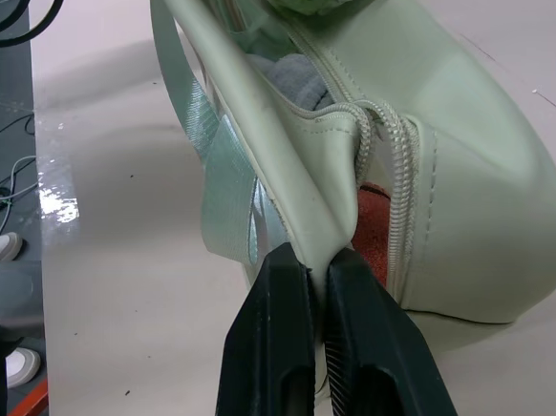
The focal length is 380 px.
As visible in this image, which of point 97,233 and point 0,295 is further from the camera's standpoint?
point 0,295

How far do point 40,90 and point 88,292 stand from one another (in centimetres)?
23.2

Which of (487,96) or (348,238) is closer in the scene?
(348,238)

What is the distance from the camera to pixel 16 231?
1.163m

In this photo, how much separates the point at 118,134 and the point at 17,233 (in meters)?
1.103

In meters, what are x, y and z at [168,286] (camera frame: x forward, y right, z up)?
(0.228, -0.066, -0.048)

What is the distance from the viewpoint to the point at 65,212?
0.269 meters

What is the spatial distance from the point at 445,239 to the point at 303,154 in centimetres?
4.1

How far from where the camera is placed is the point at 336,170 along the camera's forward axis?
9.2 centimetres

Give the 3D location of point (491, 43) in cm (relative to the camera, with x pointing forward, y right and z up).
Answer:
(31.9, 17.8, 13.8)

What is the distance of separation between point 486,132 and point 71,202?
26.8 cm

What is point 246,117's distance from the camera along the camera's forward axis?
0.089 m

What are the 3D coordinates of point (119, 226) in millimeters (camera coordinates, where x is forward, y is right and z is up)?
(256, -108, -13)

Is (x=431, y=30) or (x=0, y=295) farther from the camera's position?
(x=0, y=295)

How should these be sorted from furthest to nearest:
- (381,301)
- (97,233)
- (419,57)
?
(97,233) → (419,57) → (381,301)

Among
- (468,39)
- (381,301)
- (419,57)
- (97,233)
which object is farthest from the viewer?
(468,39)

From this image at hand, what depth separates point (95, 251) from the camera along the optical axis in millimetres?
248

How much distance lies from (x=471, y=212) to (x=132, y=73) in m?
0.340

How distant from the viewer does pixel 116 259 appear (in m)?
0.243

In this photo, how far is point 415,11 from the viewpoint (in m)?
0.133

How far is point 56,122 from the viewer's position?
0.326 meters

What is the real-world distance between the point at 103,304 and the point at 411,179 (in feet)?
0.673

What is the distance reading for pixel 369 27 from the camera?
0.474 ft
